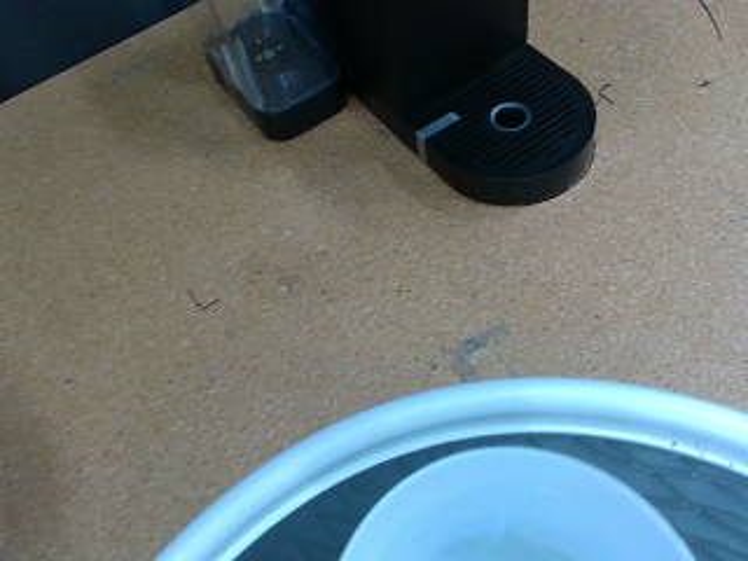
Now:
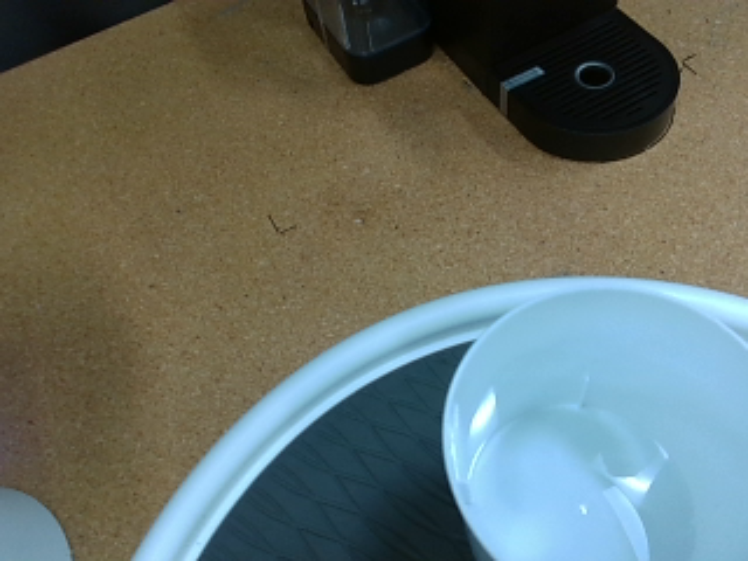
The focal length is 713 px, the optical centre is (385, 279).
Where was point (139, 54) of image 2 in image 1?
[40, 126]
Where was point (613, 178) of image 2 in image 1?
[540, 221]
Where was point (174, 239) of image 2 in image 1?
[88, 326]
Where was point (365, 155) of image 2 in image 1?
[286, 216]
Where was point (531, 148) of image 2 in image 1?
[455, 195]
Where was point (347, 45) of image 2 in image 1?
[256, 102]
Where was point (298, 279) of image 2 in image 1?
[224, 358]
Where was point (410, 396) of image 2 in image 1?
[325, 536]
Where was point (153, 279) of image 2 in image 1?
[69, 372]
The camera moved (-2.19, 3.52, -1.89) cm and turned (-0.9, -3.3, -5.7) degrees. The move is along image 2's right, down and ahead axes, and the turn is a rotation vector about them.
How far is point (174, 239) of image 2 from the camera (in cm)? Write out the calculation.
In image 1: (88, 326)
Lens distortion: small
Without the rotation = (88, 326) rotated by (0.9, 3.3, 5.7) degrees = (133, 287)
Disparity in y = 287 - 239 = 48 px
Pixels from centre = 287 - 279 = 8 px
Depth = (focal length × move down - pixels from centre × move ahead) / disparity = (713 × 3.52 - 8 × (-1.89)) / 48 = (2509.76 - (-15.12)) / 48 = 2524.88 / 48 = 52.6 cm
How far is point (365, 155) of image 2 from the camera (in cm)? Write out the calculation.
In image 1: (286, 216)
Lens distortion: small
Without the rotation = (286, 216) rotated by (0.9, 3.3, 5.7) degrees = (335, 198)
Disparity in y = 198 - 155 = 43 px
Pixels from centre = 198 - 279 = -81 px
Depth = (focal length × move down - pixels from centre × move ahead) / disparity = (713 × 3.52 - (-81) × (-1.89)) / 43 = (2509.76 - 153.09) / 43 = 2356.67 / 43 = 54.8 cm
